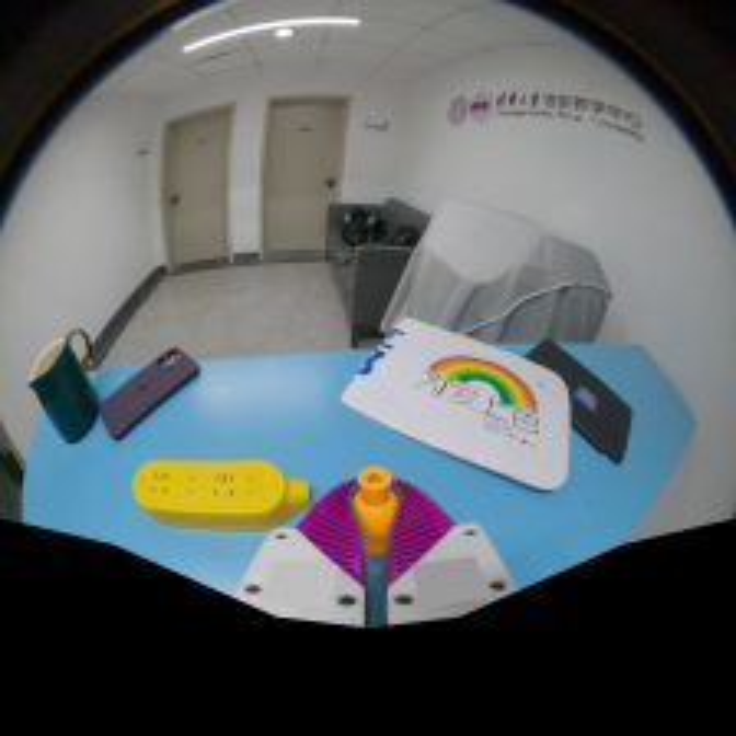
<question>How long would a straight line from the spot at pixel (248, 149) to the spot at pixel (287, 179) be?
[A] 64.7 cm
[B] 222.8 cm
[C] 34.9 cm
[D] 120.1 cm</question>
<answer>A</answer>
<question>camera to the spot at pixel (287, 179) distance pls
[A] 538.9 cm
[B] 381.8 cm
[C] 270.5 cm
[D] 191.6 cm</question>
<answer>C</answer>
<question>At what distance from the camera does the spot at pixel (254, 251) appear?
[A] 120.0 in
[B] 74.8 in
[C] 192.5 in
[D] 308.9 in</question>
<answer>A</answer>
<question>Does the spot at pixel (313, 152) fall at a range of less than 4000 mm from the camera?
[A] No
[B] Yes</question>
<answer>B</answer>
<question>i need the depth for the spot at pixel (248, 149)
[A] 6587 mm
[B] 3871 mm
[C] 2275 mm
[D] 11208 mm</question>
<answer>C</answer>
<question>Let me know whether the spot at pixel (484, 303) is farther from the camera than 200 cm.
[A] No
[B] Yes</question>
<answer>A</answer>
